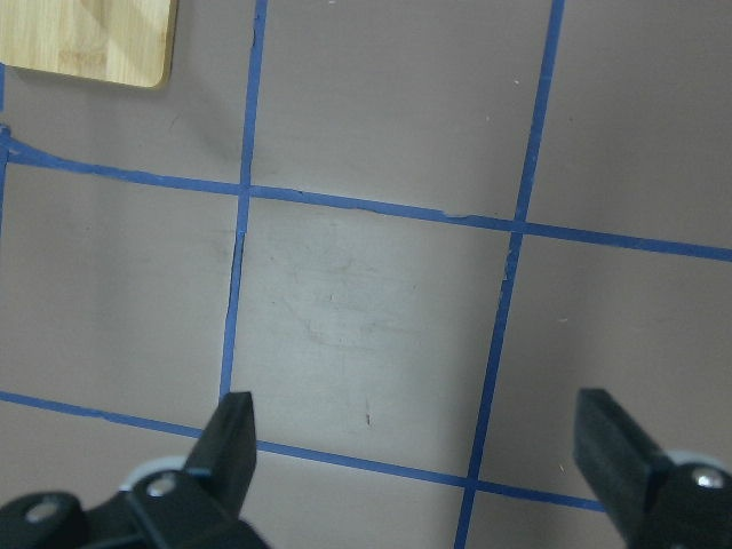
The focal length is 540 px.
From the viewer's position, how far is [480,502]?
49.2cm

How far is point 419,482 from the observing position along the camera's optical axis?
495mm

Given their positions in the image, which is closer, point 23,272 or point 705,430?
point 705,430

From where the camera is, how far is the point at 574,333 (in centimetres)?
45.7

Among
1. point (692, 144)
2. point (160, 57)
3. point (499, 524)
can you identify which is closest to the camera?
point (692, 144)

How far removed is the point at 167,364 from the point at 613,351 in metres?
0.40

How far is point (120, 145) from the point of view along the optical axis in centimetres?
47.8

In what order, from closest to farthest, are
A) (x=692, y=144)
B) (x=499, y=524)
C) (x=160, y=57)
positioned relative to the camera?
(x=692, y=144)
(x=160, y=57)
(x=499, y=524)

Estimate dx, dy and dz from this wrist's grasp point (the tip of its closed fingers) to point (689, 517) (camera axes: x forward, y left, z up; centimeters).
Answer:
(-7.1, -4.0, -0.2)

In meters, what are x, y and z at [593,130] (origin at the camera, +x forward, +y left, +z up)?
(0.430, -0.176, 0.115)

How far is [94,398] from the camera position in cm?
52.0

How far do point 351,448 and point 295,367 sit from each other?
0.303 feet

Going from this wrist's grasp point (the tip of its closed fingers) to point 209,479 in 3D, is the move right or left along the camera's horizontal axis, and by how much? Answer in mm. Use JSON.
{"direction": "left", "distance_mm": 45}

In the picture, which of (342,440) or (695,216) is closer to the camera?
(695,216)

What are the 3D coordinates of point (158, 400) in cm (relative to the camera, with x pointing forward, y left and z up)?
(51.3, 20.8, -12.3)

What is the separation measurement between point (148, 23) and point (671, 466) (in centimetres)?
49.3

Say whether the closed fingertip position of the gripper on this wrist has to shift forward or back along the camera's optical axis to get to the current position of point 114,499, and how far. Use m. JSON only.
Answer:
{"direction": "back", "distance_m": 0.057}

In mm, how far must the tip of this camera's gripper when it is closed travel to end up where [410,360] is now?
322

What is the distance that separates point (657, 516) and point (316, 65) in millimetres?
433

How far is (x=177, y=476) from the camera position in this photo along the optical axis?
10.4 cm

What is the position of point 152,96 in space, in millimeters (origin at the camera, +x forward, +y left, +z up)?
(468, 195, 155)

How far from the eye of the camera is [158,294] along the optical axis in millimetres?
496

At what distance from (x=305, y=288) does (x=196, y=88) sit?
198 mm

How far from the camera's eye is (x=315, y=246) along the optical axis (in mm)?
472

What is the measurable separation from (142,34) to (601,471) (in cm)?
48.1

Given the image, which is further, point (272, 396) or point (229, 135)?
point (272, 396)

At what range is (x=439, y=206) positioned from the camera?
45.4 centimetres
